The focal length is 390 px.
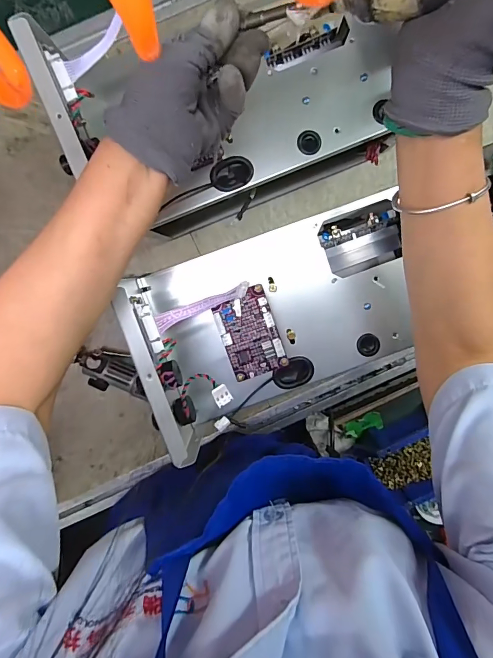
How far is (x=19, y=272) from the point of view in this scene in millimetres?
272

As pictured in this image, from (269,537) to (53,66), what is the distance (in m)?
0.40

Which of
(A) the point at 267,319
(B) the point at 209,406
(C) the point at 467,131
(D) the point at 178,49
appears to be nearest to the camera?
(C) the point at 467,131

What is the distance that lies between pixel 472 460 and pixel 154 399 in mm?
245

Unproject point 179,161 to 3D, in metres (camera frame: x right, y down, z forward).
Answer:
(-0.048, -0.121, 0.274)

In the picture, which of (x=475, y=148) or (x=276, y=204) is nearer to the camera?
(x=475, y=148)

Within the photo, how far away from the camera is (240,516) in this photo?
29.4cm

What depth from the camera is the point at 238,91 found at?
261mm

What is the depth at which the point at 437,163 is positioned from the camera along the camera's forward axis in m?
0.23

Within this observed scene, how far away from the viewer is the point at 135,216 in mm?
280

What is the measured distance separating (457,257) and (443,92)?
109 mm

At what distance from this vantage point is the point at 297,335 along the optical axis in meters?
0.45

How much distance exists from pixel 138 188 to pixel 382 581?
28.0 centimetres

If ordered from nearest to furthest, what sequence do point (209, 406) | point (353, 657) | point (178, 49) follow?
point (353, 657) → point (178, 49) → point (209, 406)

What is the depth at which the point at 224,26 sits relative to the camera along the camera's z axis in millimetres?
259

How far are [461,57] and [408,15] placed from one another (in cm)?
4.4

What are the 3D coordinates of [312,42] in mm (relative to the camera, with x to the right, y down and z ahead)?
(83, -358, 455)

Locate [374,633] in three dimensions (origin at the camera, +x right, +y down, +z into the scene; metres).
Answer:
(0.060, 0.139, 0.192)

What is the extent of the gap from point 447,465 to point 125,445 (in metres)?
0.53

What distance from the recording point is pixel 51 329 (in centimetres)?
27.8

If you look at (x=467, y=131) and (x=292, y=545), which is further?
(x=292, y=545)

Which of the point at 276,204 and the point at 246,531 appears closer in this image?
the point at 246,531

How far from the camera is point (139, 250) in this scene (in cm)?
60.9
